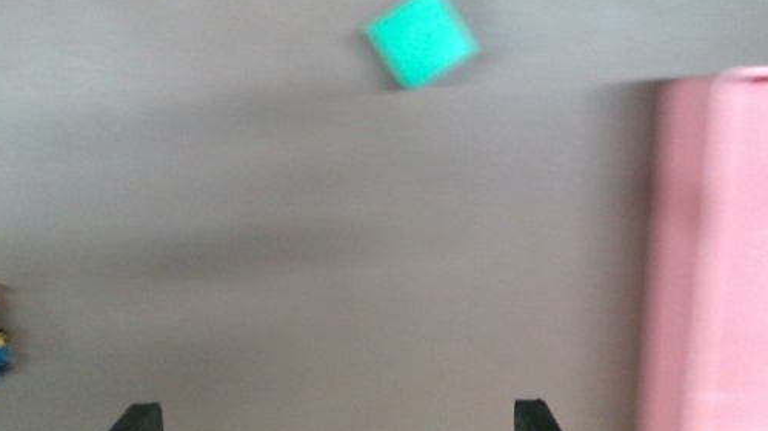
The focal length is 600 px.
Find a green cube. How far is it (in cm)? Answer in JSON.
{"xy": [422, 37], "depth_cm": 37.8}
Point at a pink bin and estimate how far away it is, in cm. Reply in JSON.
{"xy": [753, 391], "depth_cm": 47.2}
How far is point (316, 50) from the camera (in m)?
0.434
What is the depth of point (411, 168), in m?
0.449
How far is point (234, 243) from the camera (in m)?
0.473
